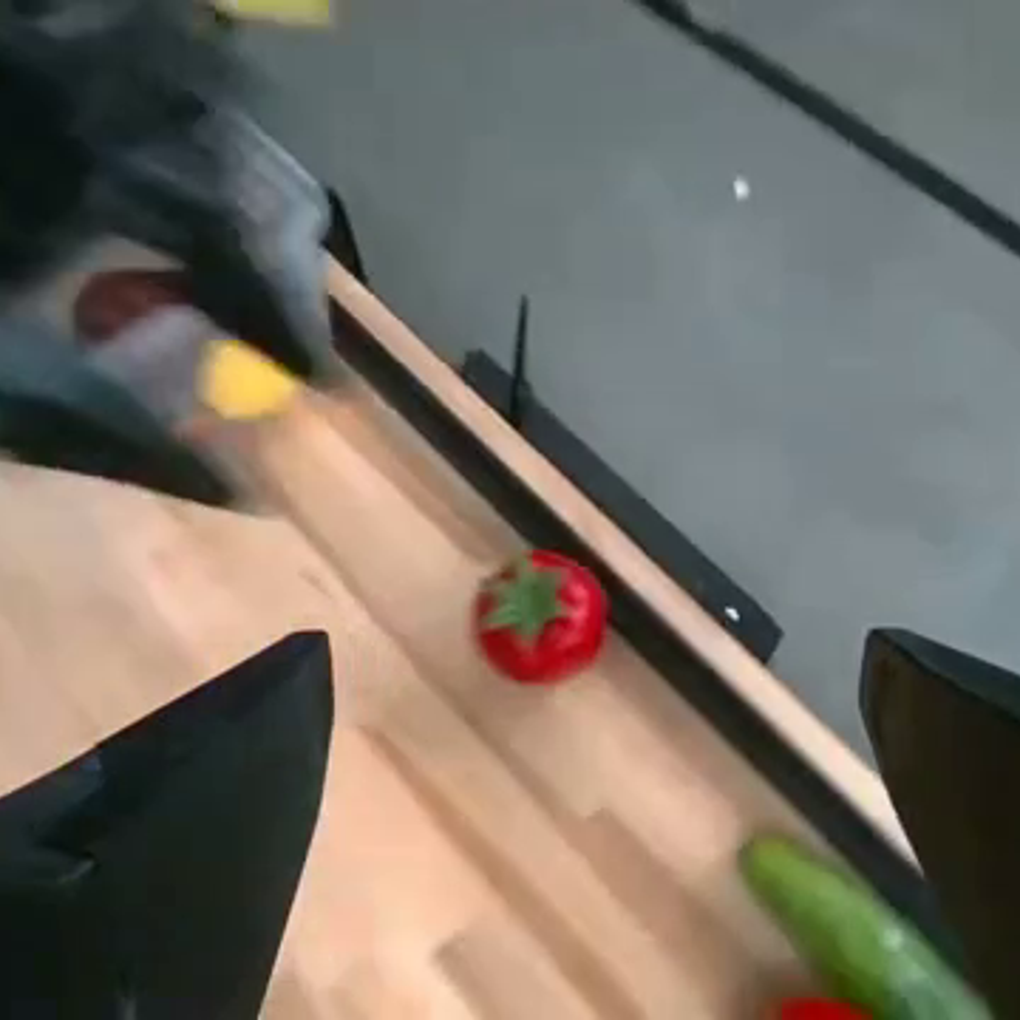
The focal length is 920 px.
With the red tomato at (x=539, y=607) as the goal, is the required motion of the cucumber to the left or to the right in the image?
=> left
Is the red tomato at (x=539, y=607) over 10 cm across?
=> No
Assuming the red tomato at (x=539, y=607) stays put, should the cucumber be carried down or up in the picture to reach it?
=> up
